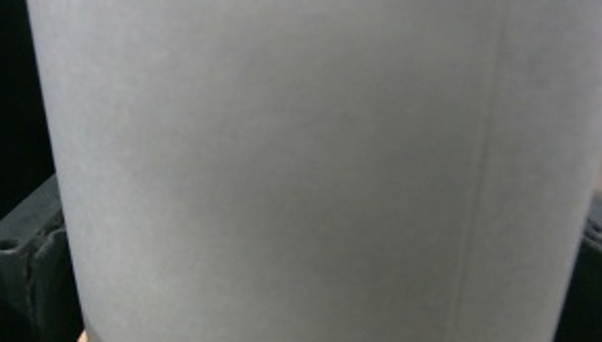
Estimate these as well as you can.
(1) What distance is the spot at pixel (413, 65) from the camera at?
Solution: Around 43 millimetres.
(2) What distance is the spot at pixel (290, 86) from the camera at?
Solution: Around 43 millimetres.
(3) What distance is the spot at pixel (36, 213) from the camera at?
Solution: Around 70 millimetres.
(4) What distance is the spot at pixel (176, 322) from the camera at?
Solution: Around 57 millimetres.
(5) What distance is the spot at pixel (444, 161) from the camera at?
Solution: Around 47 millimetres.
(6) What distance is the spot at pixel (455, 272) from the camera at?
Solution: Around 53 millimetres.
